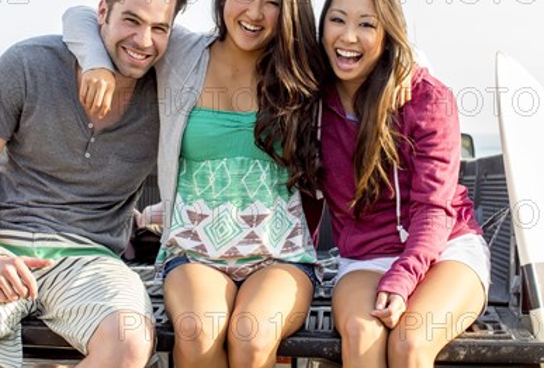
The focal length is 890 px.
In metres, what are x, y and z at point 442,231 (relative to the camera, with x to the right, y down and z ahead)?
(0.59, 0.16, 3.14)

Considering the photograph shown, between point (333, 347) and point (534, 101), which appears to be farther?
point (534, 101)

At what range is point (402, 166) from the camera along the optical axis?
10.8ft

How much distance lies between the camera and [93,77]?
10.1 ft

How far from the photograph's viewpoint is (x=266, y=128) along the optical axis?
3192 mm

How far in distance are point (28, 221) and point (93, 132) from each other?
398mm

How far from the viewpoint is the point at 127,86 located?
3.34m

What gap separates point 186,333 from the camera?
2.93 metres

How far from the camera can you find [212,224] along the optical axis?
3196mm

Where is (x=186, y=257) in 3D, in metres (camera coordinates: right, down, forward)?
(-0.31, 0.27, 3.25)

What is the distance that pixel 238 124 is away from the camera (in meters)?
3.26

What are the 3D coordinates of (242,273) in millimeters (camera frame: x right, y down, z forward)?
(-106, 318, 3211)

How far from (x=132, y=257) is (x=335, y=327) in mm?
1561

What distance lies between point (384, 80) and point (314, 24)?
0.35 m

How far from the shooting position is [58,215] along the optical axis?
3254 millimetres

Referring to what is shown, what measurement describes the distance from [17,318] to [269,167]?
102cm

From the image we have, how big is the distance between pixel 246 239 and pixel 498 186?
1.38 m

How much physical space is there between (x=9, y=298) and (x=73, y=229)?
367mm

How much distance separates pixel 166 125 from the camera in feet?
10.7
